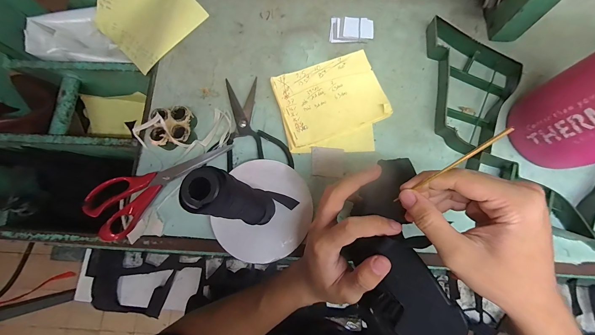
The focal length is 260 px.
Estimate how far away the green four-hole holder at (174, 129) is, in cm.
37.8
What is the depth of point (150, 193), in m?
0.361
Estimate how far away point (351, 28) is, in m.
0.417
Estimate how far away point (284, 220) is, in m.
0.351
